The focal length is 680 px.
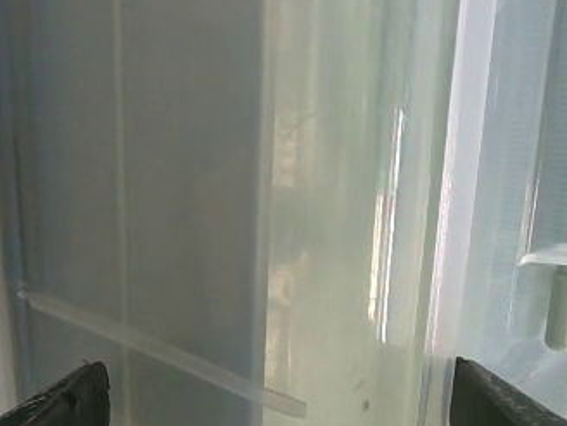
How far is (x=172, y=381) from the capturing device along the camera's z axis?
140 mm

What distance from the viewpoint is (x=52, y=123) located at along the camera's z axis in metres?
0.168

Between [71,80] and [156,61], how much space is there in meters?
0.034

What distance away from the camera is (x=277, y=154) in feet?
0.391

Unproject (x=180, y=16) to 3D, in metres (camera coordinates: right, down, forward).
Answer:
(-0.019, -0.036, 0.129)

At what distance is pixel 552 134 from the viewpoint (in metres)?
0.189

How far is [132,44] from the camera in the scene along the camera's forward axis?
14.1cm

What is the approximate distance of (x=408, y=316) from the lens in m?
0.145

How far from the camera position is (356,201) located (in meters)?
0.130

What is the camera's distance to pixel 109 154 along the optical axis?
15.1 cm

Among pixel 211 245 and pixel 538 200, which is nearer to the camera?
pixel 211 245

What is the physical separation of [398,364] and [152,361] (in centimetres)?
5.3

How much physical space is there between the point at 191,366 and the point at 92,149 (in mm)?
55

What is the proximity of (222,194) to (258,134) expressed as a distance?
0.046ft

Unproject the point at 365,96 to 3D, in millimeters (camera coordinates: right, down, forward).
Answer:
(15, -21, 128)

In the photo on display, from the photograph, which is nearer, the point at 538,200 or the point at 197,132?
the point at 197,132

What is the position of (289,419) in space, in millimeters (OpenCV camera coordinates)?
(1, 40, 128)

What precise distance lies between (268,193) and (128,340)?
5.5 cm

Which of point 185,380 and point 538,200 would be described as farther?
point 538,200

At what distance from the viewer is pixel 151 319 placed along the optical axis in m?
0.144
